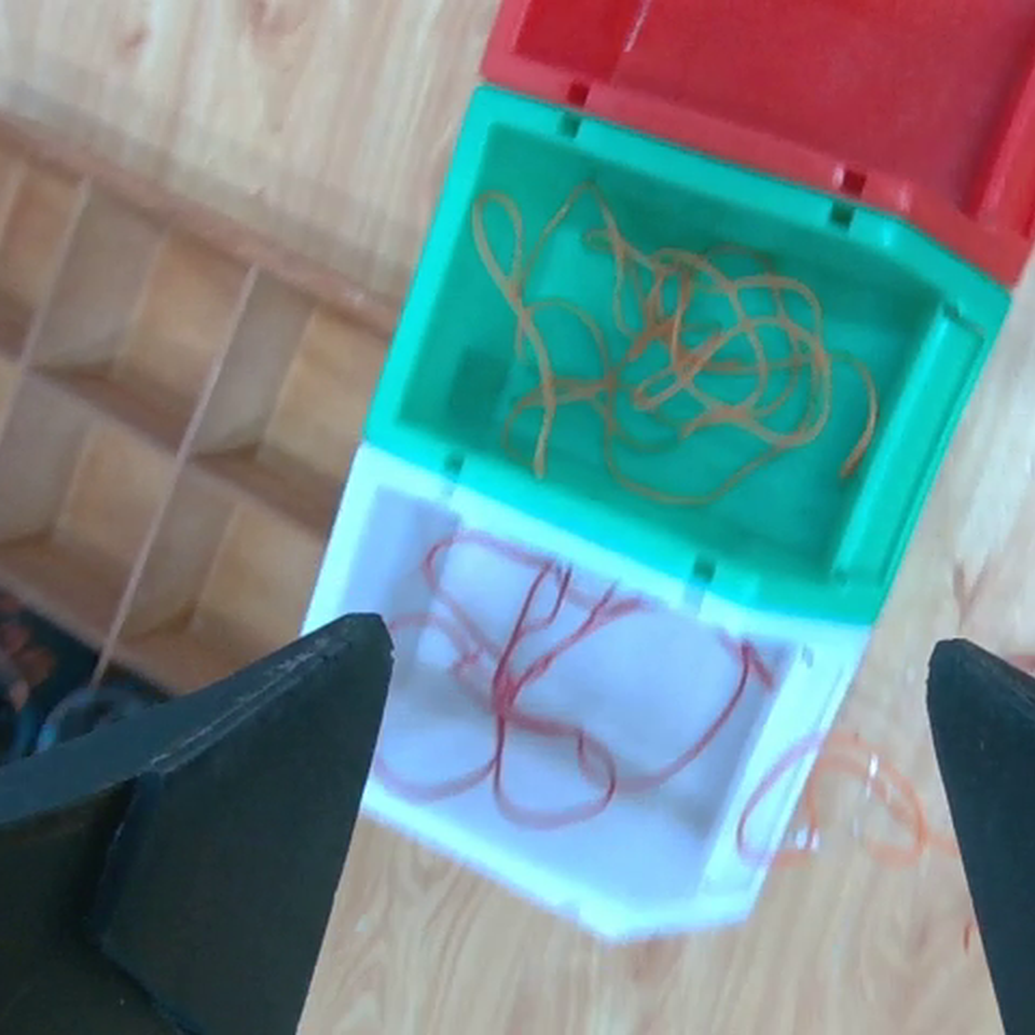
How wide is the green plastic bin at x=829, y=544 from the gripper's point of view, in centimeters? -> 12.0 centimeters
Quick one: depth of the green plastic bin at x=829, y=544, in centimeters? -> 31.9 centimeters
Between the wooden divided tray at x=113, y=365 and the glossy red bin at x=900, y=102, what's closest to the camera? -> the glossy red bin
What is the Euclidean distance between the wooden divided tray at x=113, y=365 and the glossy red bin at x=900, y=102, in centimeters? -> 35.2 centimeters
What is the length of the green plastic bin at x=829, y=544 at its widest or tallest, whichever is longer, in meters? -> 0.183 meters
